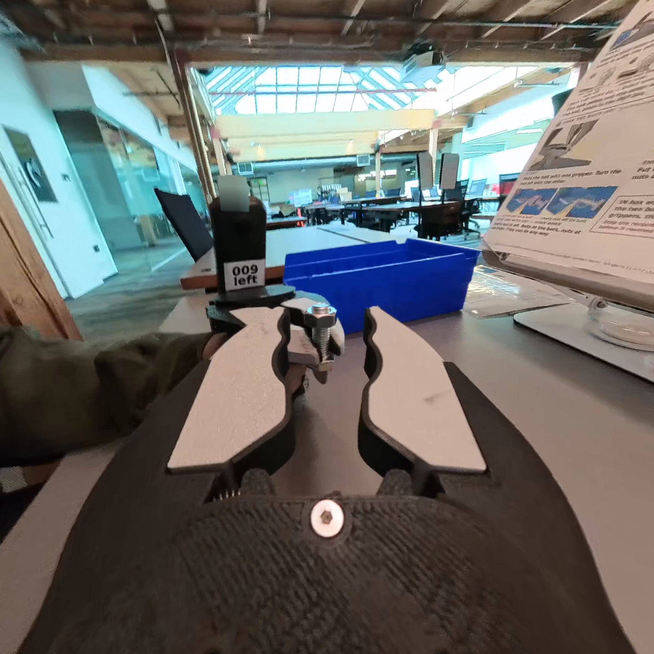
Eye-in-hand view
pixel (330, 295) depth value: 0.388 meters
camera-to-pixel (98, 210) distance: 4.561 meters
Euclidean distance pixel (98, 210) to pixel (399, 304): 5.994 meters
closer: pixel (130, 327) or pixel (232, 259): pixel (232, 259)
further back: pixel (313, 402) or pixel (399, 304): pixel (399, 304)
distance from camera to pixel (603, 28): 4.380 meters
